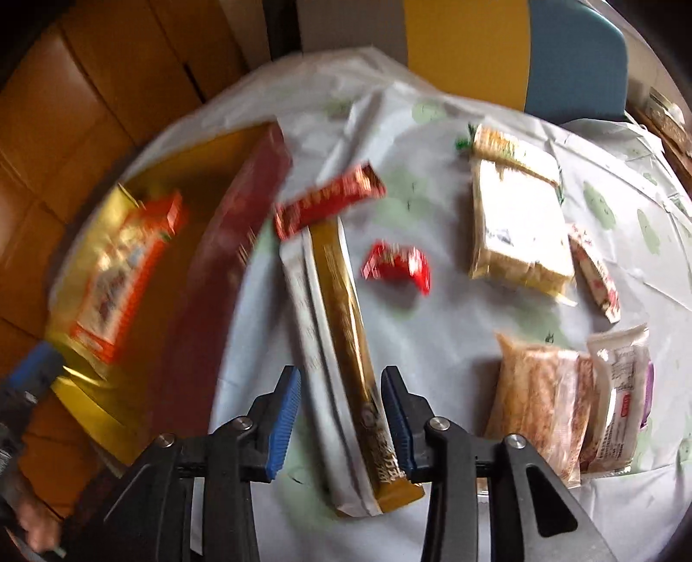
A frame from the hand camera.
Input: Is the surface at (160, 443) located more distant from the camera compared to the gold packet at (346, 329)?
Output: no
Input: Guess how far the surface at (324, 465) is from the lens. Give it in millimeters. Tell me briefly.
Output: The surface at (324, 465) appears at a camera distance of 110 mm.
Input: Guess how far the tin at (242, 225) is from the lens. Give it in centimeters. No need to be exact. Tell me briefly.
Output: Relative to the camera, the tin at (242, 225) sits at a depth of 16 cm.
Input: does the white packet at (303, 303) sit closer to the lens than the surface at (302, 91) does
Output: yes
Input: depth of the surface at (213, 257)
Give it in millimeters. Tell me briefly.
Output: The surface at (213, 257) appears at a camera distance of 132 mm.
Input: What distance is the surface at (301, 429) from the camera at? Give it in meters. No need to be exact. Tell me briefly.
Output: The range from the camera to the surface at (301, 429) is 0.12 m.
